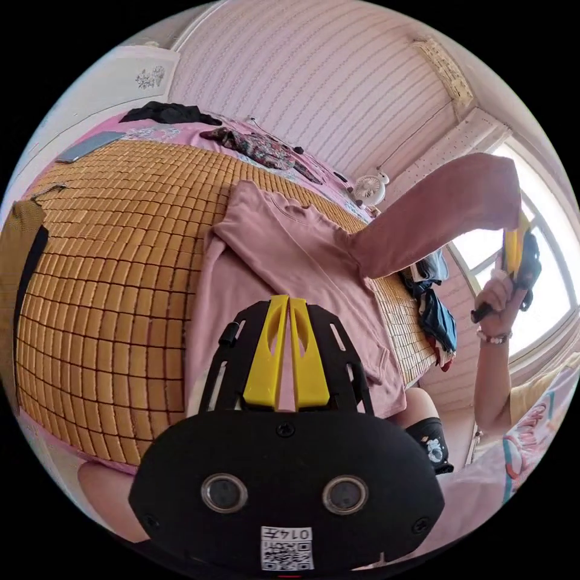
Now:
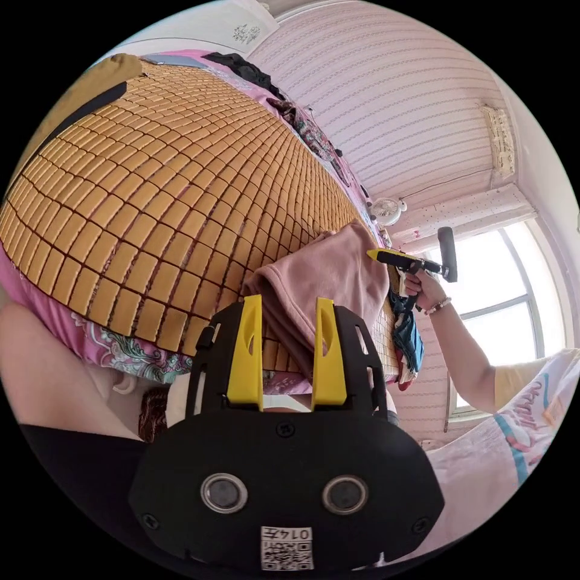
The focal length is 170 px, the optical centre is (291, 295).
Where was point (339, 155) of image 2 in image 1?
[300, 153]
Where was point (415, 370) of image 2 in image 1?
[452, 350]
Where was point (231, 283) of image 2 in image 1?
hidden
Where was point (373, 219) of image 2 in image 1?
[360, 204]
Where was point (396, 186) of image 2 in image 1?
[369, 157]
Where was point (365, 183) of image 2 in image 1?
[337, 167]
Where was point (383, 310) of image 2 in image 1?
[402, 304]
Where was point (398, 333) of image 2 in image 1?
[424, 319]
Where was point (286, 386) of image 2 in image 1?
hidden
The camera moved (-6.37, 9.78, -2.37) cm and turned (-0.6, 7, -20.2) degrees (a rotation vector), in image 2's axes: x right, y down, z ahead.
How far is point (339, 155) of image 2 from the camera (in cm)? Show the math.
Match in image 1: (300, 153)
Lens distortion: too large to triangulate
Depth ≈ 97.9 cm
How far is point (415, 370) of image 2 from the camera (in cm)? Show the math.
Match in image 1: (452, 350)
Lens distortion: too large to triangulate
Depth ≈ 60.9 cm
